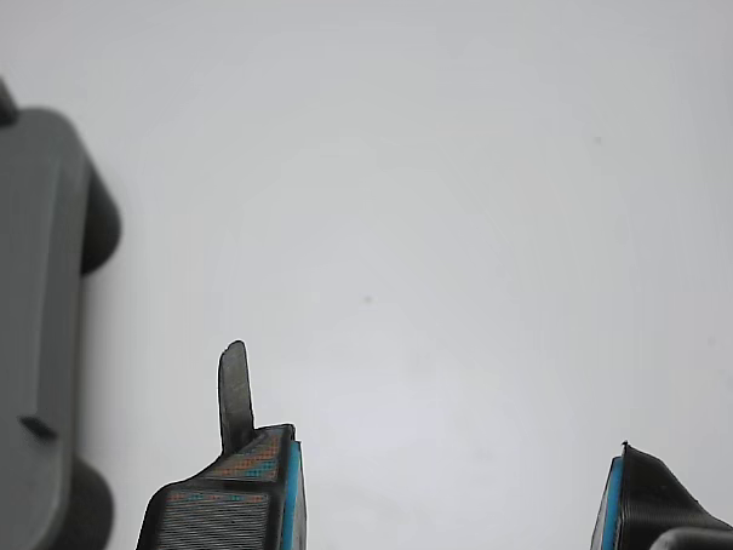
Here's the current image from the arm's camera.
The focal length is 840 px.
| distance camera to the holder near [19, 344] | 243 millimetres |
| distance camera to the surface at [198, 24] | 379 millimetres |
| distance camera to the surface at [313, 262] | 319 millimetres |
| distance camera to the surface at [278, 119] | 350 millimetres |
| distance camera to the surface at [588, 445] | 281 millimetres |
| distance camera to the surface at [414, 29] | 370 millimetres |
